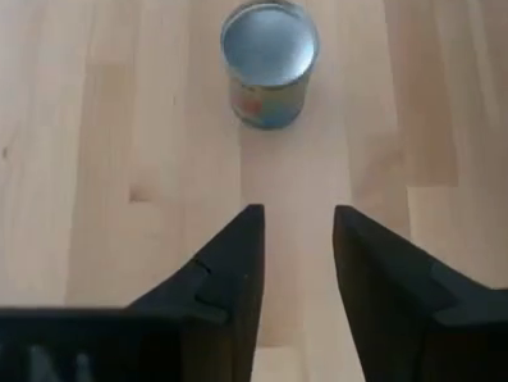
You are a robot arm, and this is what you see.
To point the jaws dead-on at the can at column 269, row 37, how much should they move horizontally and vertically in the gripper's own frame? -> Left by 0.2 inches, then up by 1.1 inches
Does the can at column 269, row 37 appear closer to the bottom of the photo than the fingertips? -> No
